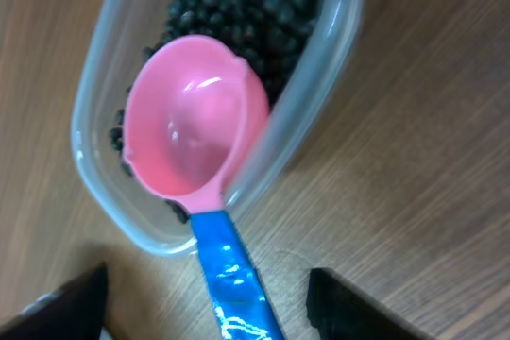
side offset the scoop handle at (244, 311): right 0.01 m
